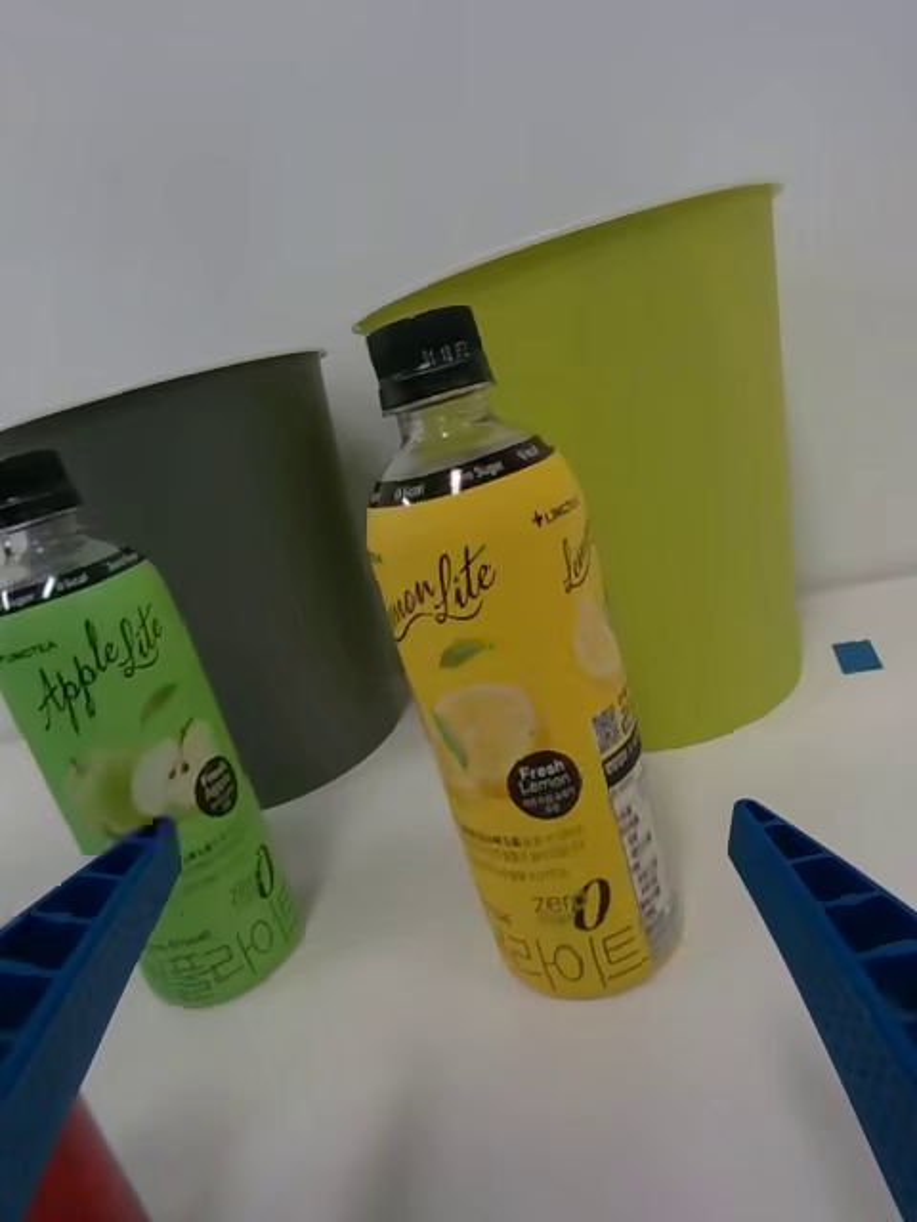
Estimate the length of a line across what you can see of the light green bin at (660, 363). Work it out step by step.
Physical size ~ 22.8 cm
Edges: (559, 237), (712, 736)
Size in the image = sqrt((712 - 559)**2 + (736 - 237)**2) = 522 px
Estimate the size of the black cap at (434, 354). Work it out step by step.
Physical size ~ 2.9 cm
Edges: (375, 371), (480, 341)
Size in the image = sqrt((480 - 375)**2 + (371 - 341)**2) = 109 px
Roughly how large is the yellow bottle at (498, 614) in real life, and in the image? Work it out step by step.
Physical size ~ 20.5 cm
Edges: (421, 316), (597, 996)
Size in the image = sqrt((597 - 421)**2 + (996 - 316)**2) = 702 px
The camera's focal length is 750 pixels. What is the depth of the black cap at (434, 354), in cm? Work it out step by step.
Distance from the camera = focal length * physical size / size in the image = 750 * 2.9 / 109 = 20.0 cm
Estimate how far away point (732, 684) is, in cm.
35.0
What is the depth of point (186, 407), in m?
0.34
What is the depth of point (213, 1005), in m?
0.28
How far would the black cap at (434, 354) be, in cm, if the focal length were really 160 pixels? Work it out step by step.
Distance from the camera = focal length * physical size / size in the image = 160 * 2.9 / 109 = 4.3 cm
